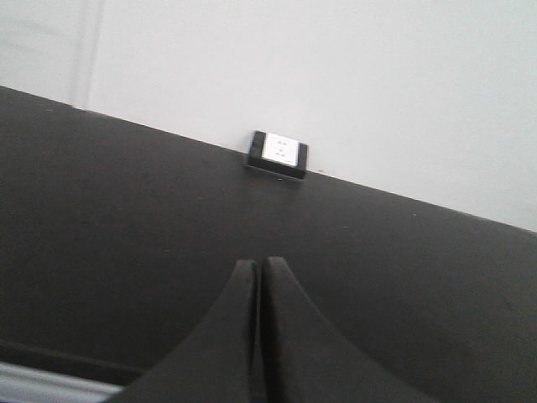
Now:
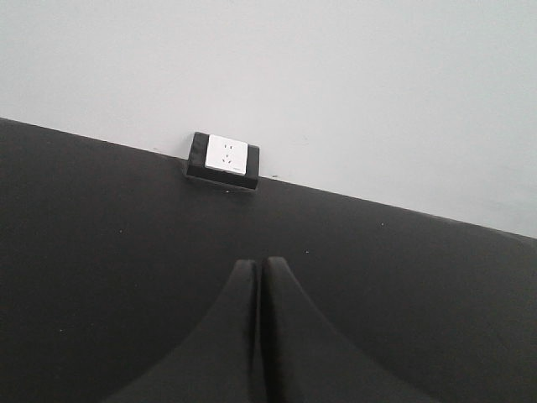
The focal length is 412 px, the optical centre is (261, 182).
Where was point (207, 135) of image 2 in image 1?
[265, 133]
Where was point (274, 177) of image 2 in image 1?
[320, 171]
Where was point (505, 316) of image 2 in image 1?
[519, 293]
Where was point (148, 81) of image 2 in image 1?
[218, 87]
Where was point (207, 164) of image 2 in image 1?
[264, 157]
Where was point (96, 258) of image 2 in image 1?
[184, 214]
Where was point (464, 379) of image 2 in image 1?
[470, 326]
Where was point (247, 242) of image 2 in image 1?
[296, 216]
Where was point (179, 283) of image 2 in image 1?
[244, 236]
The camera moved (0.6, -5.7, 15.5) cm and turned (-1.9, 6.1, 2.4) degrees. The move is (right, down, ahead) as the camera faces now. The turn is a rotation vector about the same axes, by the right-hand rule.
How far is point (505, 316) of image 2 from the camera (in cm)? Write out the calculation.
Match in image 1: (519, 293)
Lens distortion: small
Without the rotation = (519, 293) rotated by (1.9, -6.1, -2.4) degrees = (464, 263)
Shift in y = 263 - 316 = -53 px
Pixels from centre = 263 - 182 = 81 px
Depth = (focal length * move down - pixels from centre * move ahead) / shift = (412 * (-5.7) - 81 * 15.5) / (-53) = (-2348.4 - 1255.5) / (-53) = -3603.9 / (-53) = 68.0 cm
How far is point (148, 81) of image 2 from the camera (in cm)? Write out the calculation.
Match in image 1: (218, 87)
Lens distortion: small
Without the rotation = (218, 87) rotated by (1.9, -6.1, -2.4) degrees = (168, 74)
Shift in x = 168 - 148 = 20 px
Pixels from centre = 168 - 261 = -93 px
Depth = (focal length * move right - pixels from centre * move ahead) / shift = (412 * 0.6 - (-93) * 15.5) / 20 = (247.2 - (-1441.5)) / 20 = 1688.7 / 20 = 84.4 cm
